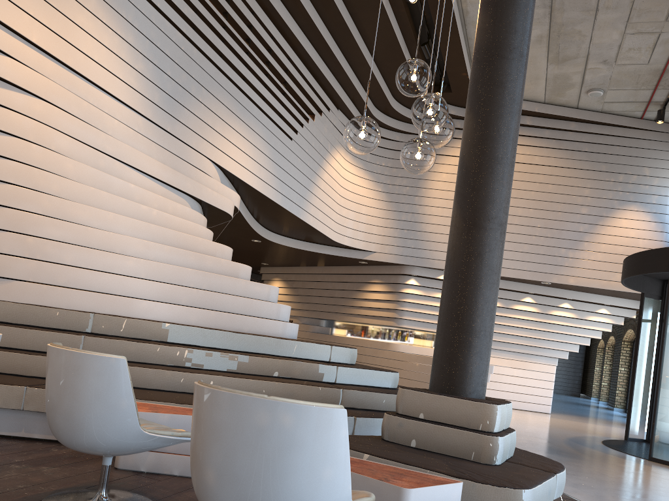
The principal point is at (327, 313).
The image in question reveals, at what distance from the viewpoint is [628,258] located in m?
8.39

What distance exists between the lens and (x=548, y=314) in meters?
12.5

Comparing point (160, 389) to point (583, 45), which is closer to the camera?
point (160, 389)

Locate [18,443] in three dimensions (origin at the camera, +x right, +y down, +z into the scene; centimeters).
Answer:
(-203, 86, 378)

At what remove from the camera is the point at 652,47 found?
29.2 feet

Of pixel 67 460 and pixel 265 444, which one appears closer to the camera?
pixel 265 444

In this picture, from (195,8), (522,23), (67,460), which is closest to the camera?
(67,460)

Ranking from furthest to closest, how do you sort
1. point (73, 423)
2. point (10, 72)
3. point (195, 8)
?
point (195, 8) > point (10, 72) > point (73, 423)

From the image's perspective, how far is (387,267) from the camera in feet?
40.4

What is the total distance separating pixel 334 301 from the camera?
13.8m

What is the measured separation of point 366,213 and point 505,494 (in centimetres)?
937

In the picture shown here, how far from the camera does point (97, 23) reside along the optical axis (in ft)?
16.2

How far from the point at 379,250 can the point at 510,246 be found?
261 cm

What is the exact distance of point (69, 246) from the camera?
185 inches

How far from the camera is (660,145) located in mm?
11368

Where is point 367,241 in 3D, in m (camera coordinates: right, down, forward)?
(0.81, -1.47, 11.79)

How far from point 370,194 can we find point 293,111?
11.1ft

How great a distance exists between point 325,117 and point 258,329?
581 cm

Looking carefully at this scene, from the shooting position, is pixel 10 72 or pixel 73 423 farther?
pixel 10 72

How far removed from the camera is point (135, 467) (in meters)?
3.50

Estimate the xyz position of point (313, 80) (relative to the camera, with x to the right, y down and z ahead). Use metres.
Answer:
(-0.24, -3.81, 9.44)

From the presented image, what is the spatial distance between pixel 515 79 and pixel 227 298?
315cm

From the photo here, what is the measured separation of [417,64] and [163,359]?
10.2ft
